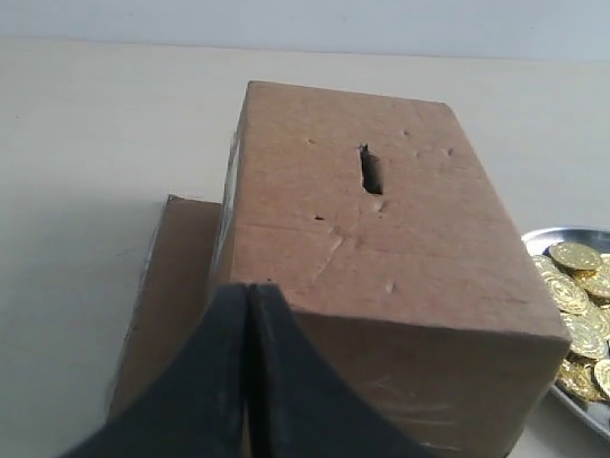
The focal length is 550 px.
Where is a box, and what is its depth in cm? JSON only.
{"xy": [363, 207], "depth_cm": 26.5}
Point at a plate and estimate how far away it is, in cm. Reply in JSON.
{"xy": [593, 413], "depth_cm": 30.5}
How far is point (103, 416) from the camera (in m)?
0.282
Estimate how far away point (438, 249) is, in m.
0.245
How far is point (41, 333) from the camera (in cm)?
31.9
